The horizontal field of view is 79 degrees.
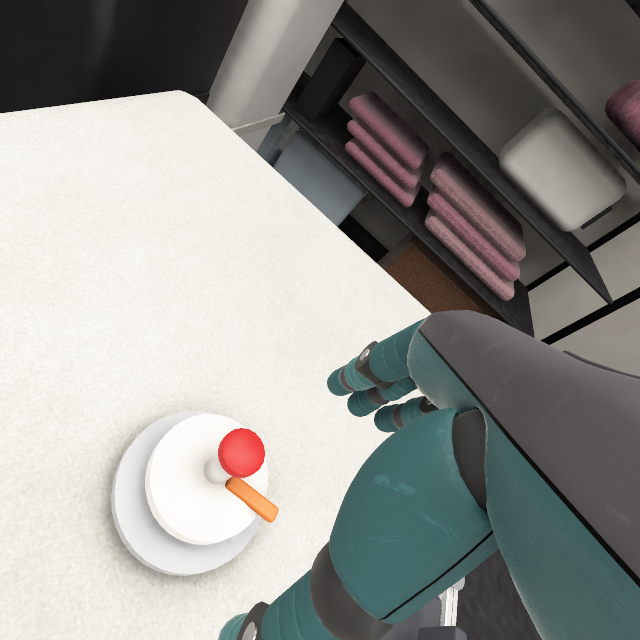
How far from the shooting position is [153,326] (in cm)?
49.8

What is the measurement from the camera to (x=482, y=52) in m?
1.95

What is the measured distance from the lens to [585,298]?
7.952 feet

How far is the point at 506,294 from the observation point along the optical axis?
194.5 cm

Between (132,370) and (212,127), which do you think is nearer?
(132,370)

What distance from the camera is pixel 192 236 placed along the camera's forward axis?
628 millimetres

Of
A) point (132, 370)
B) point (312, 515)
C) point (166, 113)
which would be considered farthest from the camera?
point (166, 113)

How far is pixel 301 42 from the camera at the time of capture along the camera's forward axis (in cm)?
135.6

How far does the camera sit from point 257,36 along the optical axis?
118.3cm

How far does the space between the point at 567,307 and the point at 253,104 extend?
88.58 inches

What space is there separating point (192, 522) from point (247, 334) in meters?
0.29

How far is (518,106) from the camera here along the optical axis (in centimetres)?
201.6

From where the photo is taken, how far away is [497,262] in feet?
6.15

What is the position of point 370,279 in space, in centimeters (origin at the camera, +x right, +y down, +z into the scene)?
(11.6, -9.3, 88.6)

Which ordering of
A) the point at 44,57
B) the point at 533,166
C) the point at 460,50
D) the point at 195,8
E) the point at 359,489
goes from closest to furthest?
1. the point at 359,489
2. the point at 44,57
3. the point at 195,8
4. the point at 533,166
5. the point at 460,50

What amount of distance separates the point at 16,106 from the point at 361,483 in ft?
4.05

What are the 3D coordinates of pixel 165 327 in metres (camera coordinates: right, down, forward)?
(-0.203, 0.010, 0.508)

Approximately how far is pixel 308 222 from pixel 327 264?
11.9 centimetres

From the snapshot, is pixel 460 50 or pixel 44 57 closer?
pixel 44 57

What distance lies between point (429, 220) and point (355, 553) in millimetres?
1950

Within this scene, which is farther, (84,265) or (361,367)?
(84,265)

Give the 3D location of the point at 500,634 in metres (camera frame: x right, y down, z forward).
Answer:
(0.760, 1.324, 1.626)

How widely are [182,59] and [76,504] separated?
3.598 ft
